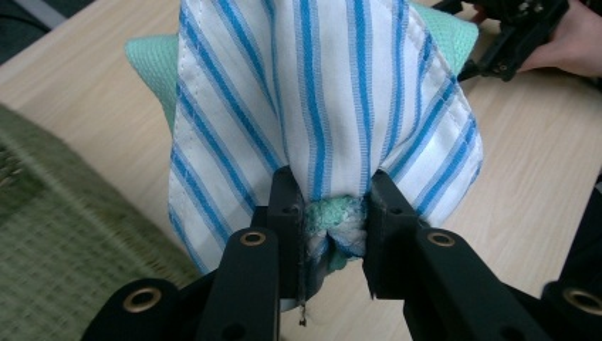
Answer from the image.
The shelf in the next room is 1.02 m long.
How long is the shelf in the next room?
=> 1.02 m
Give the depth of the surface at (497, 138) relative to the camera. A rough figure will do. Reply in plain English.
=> The z-distance from the camera to the surface at (497, 138) is 34 cm.
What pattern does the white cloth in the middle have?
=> Blue stripes
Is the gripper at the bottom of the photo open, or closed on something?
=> Closed on some fabric
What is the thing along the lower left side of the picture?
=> It is a greenish-tan woven item, like a basket or mat.
